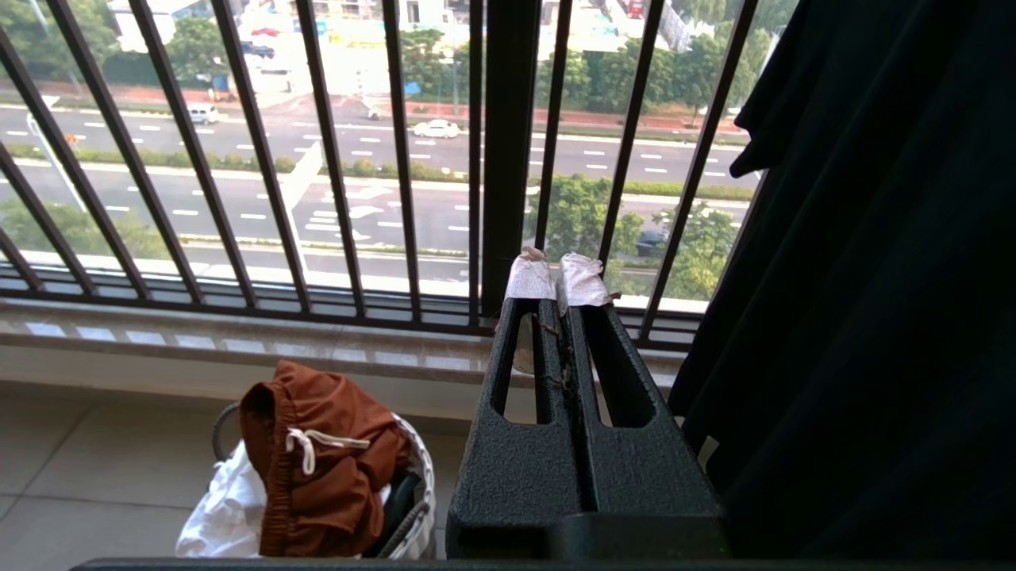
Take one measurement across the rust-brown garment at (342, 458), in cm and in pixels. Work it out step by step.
Real span ≈ 24.7 cm
Opposite edges: (249, 458), (408, 458)
Span in pixels = 408 - 249 = 159 px
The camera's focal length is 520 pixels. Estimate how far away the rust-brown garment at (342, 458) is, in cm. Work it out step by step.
Depth = focal length · real span / span in pixels = 520 · 24.7 / 159 = 80.8 cm
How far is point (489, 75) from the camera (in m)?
0.811
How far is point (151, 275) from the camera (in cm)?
119.7
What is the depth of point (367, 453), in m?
0.835
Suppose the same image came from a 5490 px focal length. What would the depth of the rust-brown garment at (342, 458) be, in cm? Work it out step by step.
Depth = focal length · real span / span in pixels = 5490 · 24.7 / 159 = 852.8 cm
